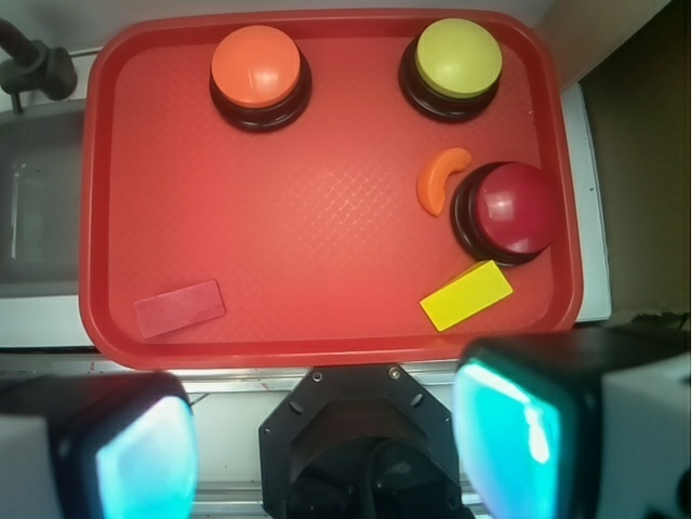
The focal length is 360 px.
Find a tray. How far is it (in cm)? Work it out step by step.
Pixel: (306, 222)
Edge pixels: (82, 196), (570, 178)
Size in pixels = sqrt((570 - 82)**2 + (196 - 178)**2) = 488 px
Physical size ~ 42.0 cm
Distance from the camera = focal length * physical size / size in pixels = 360 * 42.0 / 488 = 31.0 cm
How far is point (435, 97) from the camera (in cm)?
29.9
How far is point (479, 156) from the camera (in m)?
0.314
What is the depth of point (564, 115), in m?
0.331
